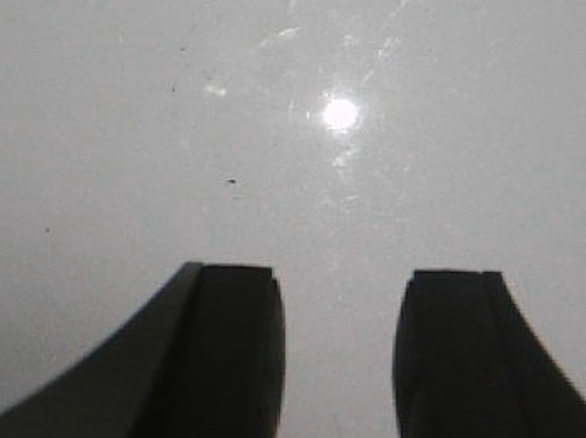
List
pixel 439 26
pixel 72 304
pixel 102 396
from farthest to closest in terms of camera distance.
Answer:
pixel 439 26, pixel 72 304, pixel 102 396

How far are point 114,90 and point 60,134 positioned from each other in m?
0.03

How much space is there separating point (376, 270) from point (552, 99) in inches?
3.93

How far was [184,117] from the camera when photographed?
1.141 feet

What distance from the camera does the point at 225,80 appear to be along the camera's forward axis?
1.155 feet

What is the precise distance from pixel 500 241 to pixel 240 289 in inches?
8.30

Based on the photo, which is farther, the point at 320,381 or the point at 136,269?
the point at 136,269

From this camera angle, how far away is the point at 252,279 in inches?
4.42

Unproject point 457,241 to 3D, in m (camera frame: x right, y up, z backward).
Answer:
(0.061, -0.009, -0.306)

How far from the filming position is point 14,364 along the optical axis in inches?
12.45

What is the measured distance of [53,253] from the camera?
0.33m

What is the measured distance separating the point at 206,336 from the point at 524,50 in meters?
0.27

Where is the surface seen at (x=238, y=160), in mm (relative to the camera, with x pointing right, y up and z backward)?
(-22, 24, -335)

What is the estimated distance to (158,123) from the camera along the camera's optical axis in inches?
13.72

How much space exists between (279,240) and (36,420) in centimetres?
23.8

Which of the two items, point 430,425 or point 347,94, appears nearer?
point 430,425

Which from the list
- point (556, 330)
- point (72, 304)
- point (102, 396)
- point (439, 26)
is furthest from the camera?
point (439, 26)

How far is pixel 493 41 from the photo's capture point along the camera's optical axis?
0.34m

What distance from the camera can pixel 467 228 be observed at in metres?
0.31

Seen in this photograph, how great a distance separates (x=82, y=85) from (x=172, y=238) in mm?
87

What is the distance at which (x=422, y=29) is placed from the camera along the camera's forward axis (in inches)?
13.67

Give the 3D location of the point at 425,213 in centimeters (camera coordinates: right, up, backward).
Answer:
(5.0, 0.2, -31.3)

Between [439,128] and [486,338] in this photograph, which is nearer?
[486,338]
